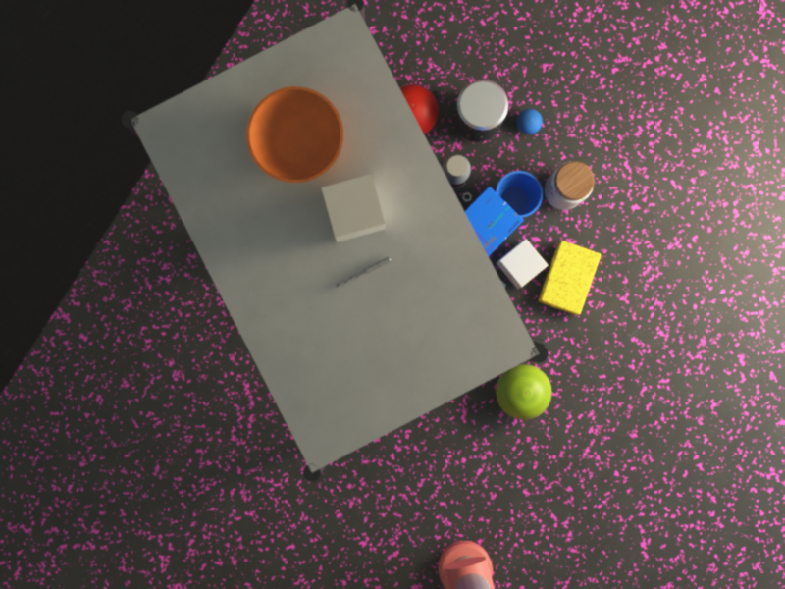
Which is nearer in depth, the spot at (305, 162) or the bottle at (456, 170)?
the spot at (305, 162)
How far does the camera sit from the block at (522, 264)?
around 175 cm
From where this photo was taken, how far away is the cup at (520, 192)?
around 181 cm
